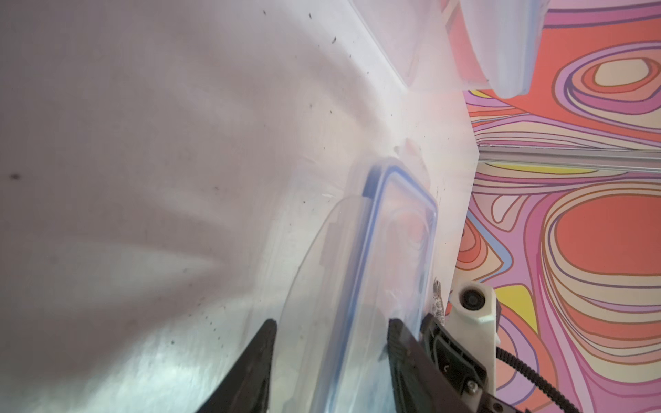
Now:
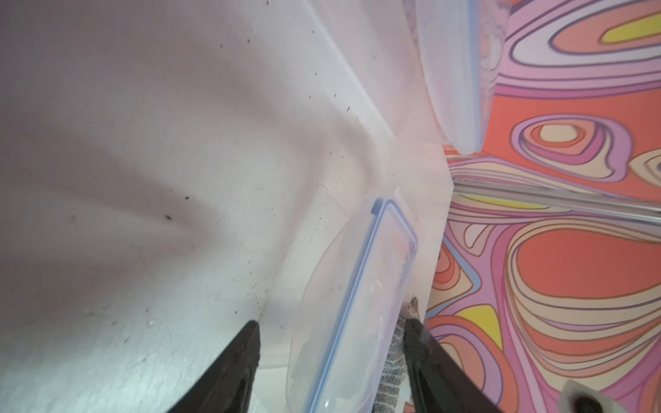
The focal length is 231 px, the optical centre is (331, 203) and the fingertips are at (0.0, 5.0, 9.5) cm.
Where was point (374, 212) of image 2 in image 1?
[367, 193]
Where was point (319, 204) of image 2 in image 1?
[300, 184]
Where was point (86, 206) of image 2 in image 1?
out of view
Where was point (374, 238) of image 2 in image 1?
[374, 225]
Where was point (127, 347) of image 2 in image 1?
out of view
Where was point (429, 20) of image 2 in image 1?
out of view
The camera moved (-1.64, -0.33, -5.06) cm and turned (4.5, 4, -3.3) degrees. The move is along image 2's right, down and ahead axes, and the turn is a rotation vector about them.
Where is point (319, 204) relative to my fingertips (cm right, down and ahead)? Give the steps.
In image 1: (300, 184)
Lens distortion: small
Corrected for the turn = (300, 184) rotated by (-4.5, -4, 3.3) degrees = (284, 200)
Parallax in x = 284 − 319 = -35 px
Pixels from centre = 284 − 331 = -47 px
Depth = (focal length × move right − pixels from centre × move ahead) / parallax = (231 × (-1.64) − (-47) × (-5.06)) / (-35) = (-378.84 − 237.82) / (-35) = -616.66 / (-35) = 17.6 cm
Right of the camera = (x − centre x) × depth / focal length = (319 − 331) × 17.6 / 231 = -0.9 cm
Down from the camera = (y − centre y) × depth / focal length = (204 − 203) × 17.6 / 231 = 0.1 cm
Offset = (right, down, depth) − fingertips = (-0.9, 0.1, 17.6) − (0.0, 5.0, 9.5) = (-0.9, -4.9, 8.1) cm
Between the fingers? no
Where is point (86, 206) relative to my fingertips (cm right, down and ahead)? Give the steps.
In image 1: out of view, so can't triangulate
Estimated depth ≈ 7.5 cm
Right of the camera = (x − centre x) × depth / focal length = (86 − 331) × 7.5 / 231 = -8.0 cm
Down from the camera = (y − centre y) × depth / focal length = (206 − 203) × 7.5 / 231 = 0.1 cm
Offset = (right, down, depth) − fingertips = (-8.0, 0.1, 7.5) − (0.0, 5.0, 9.5) = (-8.0, -4.9, -2.0) cm
Between the fingers? no
